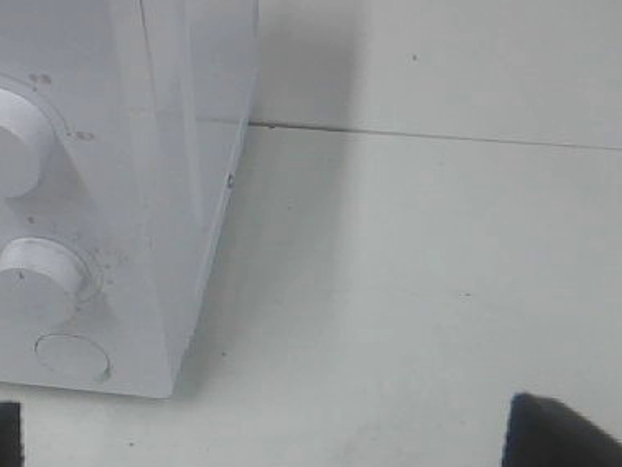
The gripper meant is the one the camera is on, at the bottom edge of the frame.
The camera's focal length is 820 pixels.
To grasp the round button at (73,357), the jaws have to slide left.
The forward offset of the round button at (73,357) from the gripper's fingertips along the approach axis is 249 mm.
